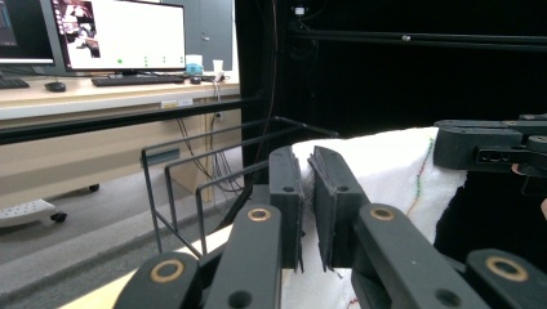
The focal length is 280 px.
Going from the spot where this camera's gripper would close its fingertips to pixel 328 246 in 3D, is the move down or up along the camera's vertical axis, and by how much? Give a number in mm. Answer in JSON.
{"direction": "down", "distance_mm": 20}

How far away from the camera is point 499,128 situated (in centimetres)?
16.7

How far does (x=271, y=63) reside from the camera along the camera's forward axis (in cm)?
134.7

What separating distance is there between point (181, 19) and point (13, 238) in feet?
4.750

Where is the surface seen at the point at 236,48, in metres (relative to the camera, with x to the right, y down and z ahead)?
(-0.173, -0.497, 1.301)

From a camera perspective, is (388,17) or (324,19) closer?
(388,17)

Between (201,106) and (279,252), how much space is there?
1179 mm

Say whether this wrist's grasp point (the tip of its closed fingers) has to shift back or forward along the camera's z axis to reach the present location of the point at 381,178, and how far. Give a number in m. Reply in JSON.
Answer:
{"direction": "forward", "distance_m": 0.036}

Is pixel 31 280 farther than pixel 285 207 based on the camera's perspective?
Yes

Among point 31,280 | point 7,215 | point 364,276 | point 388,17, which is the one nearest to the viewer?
point 364,276

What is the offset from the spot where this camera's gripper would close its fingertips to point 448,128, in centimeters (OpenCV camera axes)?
(9.8, -2.4, 5.9)

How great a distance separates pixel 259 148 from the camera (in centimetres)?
149.5

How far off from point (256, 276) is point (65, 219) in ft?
6.291

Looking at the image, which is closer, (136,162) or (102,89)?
(102,89)

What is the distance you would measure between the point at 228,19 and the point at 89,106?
3.921 meters

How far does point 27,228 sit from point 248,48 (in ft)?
4.864

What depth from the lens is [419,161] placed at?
0.169m

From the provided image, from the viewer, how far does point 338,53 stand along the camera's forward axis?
1.279m

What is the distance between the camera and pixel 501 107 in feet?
2.923

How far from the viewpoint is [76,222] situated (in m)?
1.529

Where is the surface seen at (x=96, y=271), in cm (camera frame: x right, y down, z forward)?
(-79.5, 52.1, 124.1)

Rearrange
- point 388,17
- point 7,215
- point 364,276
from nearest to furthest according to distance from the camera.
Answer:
point 364,276
point 388,17
point 7,215

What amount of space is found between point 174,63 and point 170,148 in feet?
1.803

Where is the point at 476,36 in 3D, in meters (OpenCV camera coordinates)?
(0.631, -0.368, 0.863)

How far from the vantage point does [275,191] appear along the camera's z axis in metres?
0.082

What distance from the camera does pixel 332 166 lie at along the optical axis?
0.093 m

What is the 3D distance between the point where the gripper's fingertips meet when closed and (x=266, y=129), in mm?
1348
